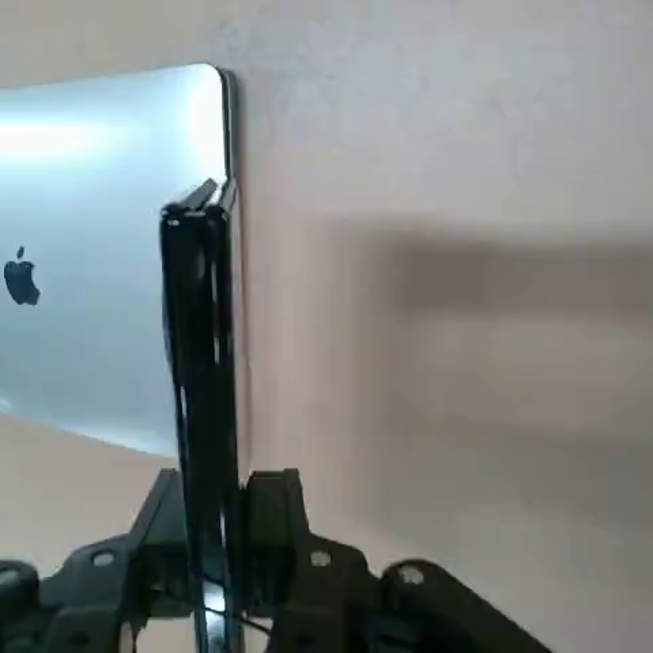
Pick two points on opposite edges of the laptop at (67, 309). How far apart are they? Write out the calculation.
Real size ≈ 21.0 cm
Opposite edges: (39, 86), (83, 434)
Size in pixels = √((83 − 39)² + (434 − 86)²) = 351 px
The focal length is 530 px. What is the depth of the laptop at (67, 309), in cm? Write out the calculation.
Depth = focal length × real size ÷ size in pixels = 530 × 21.0 ÷ 351 = 31.7 cm
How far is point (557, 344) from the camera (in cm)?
21.5
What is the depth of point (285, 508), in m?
0.13
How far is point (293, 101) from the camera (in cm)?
23.5
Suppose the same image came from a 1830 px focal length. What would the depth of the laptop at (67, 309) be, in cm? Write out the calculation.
Depth = focal length × real size ÷ size in pixels = 1830 × 21.0 ÷ 351 = 109.5 cm
